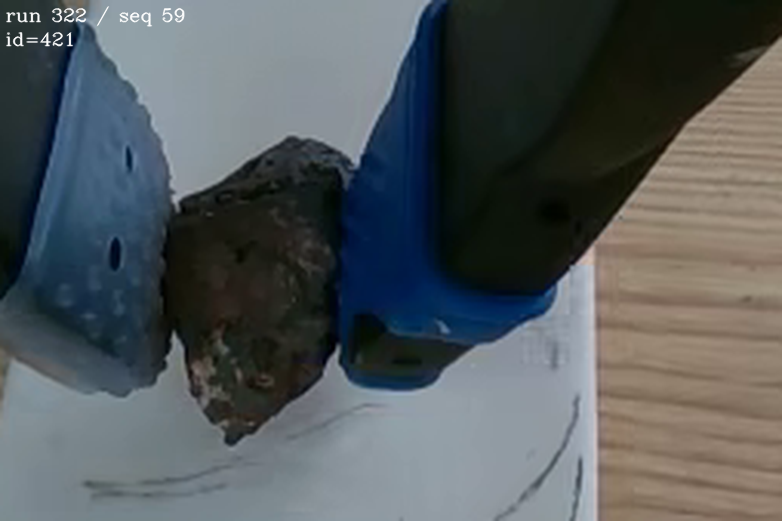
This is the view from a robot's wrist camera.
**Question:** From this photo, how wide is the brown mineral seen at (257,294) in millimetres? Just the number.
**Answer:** 19

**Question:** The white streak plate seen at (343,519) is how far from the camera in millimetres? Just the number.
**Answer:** 119

